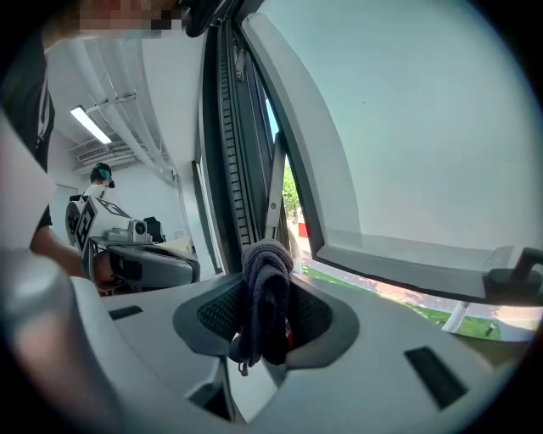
How far does the camera sit from the surface at (248, 243)?
(a) 0.057 m
(b) 0.110 m
(c) 0.211 m
(c) 0.211 m
What's the additional depth of the surface at (306, 180) compared with the surface at (237, 223)?
(a) 0.079 m
(b) 0.052 m
(b) 0.052 m
Pick the farther one: the surface at (323, 179) or the surface at (170, 214).
(a) the surface at (323, 179)
(b) the surface at (170, 214)
(b) the surface at (170, 214)
Please report the distance between the lens and the surface at (305, 196).
(a) 0.438 m
(b) 0.258 m
(c) 0.152 m
(d) 0.743 m
(b) 0.258 m
Calculate the distance from the surface at (305, 196) to the surface at (237, 223).
(a) 0.077 m
(b) 0.147 m
(b) 0.147 m
the camera and the surface at (355, 261) less than 0.45 m apart?
(a) No
(b) Yes
(b) Yes
